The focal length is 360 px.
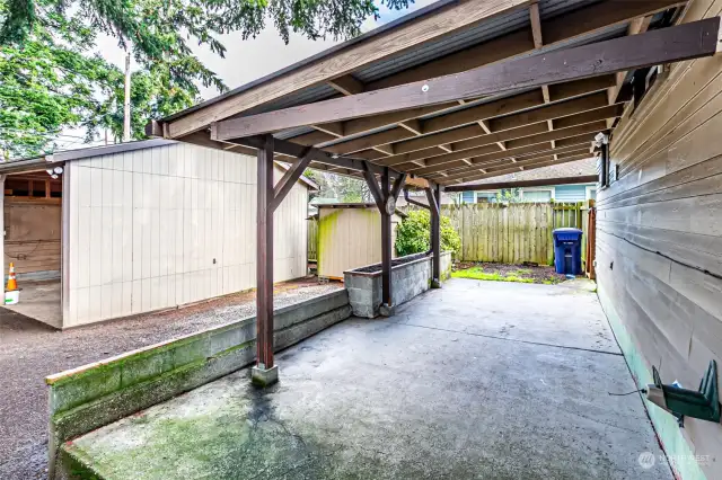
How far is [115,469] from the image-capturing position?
221cm

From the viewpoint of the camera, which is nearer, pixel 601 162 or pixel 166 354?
pixel 166 354

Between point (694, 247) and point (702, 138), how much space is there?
552mm

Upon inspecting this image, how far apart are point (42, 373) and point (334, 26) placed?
899cm

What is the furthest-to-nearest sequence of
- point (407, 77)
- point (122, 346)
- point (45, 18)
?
point (45, 18) > point (122, 346) > point (407, 77)

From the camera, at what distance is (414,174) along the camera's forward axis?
6.80 meters

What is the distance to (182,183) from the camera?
6777mm

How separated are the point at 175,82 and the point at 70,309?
37.7 ft

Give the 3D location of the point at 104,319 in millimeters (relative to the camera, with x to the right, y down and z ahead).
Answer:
(-4088, 1267, 5754)

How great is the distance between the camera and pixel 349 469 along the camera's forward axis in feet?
7.30

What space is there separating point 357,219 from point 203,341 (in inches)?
219

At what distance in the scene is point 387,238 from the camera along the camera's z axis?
19.1 feet

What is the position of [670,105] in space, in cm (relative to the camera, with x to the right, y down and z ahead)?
(210, -91, 245)

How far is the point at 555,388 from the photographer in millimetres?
3250

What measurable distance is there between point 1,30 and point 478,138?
13.2m

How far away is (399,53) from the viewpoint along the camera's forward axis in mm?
2115

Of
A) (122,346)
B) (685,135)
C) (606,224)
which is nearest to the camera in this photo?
(685,135)

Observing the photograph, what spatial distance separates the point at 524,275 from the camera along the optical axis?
29.3ft

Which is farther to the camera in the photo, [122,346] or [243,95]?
[122,346]

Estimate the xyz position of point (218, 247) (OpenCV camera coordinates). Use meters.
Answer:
(-2.96, 0.15, 7.48)

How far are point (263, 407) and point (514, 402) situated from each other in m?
2.09

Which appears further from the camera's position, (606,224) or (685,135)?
(606,224)

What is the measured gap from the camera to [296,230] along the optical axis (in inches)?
371
